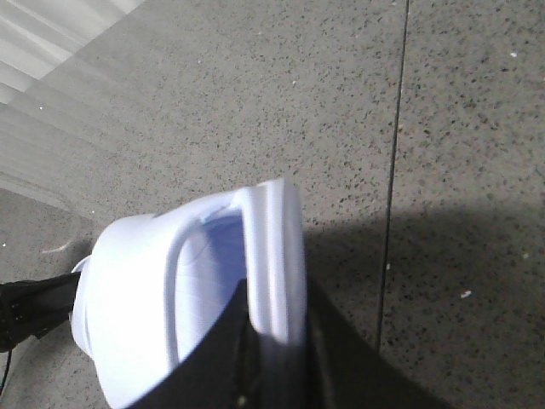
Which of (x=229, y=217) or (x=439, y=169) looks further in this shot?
(x=439, y=169)

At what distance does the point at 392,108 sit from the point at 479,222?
0.10 m

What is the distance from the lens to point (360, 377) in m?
0.07

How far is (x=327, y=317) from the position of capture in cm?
8.9

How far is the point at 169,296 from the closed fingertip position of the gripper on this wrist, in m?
0.03

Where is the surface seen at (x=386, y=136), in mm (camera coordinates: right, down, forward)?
(74, -37, 269)

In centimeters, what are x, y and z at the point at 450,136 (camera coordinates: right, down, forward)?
(10.2, -3.3, 23.9)

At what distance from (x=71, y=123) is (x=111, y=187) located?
0.27 meters

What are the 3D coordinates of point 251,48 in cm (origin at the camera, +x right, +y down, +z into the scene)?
(-1.8, -14.6, 41.9)

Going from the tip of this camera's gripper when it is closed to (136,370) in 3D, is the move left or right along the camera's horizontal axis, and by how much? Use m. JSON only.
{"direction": "left", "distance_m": 0.045}

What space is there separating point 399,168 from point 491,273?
0.08 m

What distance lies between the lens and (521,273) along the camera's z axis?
0.19 meters

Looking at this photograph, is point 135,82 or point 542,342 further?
point 135,82

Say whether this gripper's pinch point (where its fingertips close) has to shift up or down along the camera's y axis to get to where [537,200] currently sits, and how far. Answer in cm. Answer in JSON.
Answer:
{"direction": "up", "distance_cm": 2.9}

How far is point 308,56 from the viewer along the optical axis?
0.35 meters

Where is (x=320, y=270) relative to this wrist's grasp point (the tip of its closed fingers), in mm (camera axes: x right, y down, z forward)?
(29, 16, 146)

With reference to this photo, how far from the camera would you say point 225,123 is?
40.0 cm

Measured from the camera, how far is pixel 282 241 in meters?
0.10

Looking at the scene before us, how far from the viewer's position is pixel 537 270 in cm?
18.6

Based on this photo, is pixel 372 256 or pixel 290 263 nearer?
pixel 290 263

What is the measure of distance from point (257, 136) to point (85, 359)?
270mm

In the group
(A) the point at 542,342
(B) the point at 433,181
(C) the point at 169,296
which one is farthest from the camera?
(B) the point at 433,181

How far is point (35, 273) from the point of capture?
0.57m

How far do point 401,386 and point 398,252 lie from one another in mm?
175

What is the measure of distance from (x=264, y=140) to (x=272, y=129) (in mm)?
11

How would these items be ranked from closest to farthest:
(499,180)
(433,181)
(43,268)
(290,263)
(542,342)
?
1. (290,263)
2. (542,342)
3. (499,180)
4. (433,181)
5. (43,268)

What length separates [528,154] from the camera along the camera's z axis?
208mm
